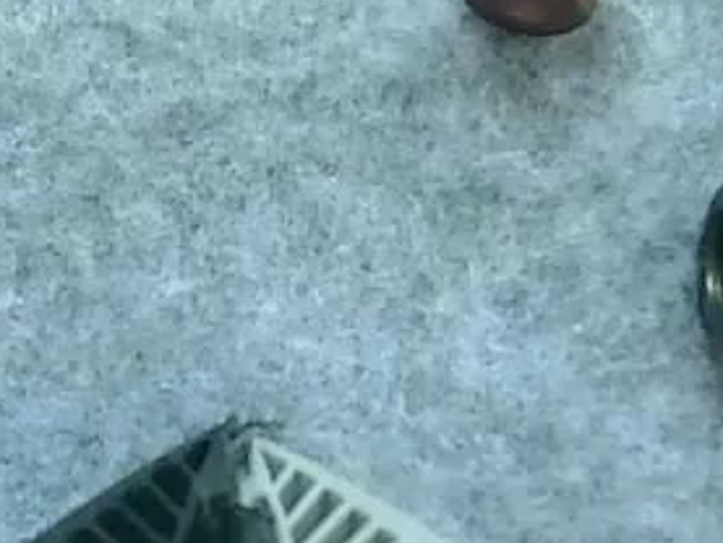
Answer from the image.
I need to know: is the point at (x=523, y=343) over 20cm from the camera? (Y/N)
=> N
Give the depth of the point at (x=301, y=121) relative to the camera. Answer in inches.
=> ~5.5in
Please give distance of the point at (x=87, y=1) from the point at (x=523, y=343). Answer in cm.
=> ~6.6cm
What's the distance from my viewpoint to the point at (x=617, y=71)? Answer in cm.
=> ~14.0cm
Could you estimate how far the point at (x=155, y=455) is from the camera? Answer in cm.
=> ~13.5cm
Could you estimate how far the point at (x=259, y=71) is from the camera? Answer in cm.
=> ~14.0cm
